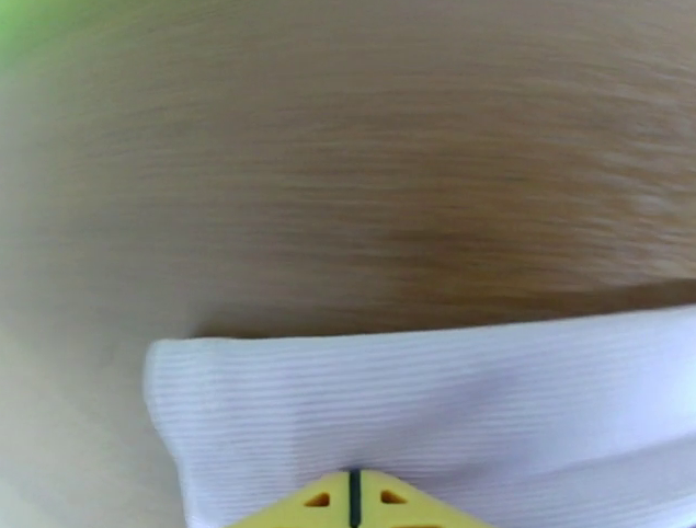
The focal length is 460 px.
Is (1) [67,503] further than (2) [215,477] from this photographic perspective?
Yes

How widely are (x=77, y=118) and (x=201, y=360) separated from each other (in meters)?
0.085

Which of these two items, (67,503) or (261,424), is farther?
(67,503)

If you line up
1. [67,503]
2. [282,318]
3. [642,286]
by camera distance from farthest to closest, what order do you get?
1. [67,503]
2. [282,318]
3. [642,286]

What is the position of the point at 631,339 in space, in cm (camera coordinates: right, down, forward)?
(5.6, 1.5, 7.7)

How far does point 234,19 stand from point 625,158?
0.097 m

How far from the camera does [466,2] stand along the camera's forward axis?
0.283 ft

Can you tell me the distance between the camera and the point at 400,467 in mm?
91

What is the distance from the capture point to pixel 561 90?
82mm

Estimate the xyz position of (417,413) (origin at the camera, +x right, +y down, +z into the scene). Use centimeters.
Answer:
(1.4, 3.0, 8.9)

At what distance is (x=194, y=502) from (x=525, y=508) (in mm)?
84

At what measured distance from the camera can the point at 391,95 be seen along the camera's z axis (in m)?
0.092

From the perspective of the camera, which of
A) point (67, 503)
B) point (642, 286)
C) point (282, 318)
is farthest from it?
point (67, 503)

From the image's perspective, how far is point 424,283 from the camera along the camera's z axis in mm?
91

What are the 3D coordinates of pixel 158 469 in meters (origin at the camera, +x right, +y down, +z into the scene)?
(-0.054, 0.058, 0.113)

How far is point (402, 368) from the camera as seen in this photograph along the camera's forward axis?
0.089 meters

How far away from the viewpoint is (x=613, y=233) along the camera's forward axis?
80mm

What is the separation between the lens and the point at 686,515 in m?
0.070

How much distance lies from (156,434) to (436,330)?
8.1cm

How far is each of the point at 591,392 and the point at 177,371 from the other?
0.093 meters

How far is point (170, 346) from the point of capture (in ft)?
0.352

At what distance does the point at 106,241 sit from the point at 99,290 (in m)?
0.014

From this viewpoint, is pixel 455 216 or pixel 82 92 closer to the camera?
pixel 455 216
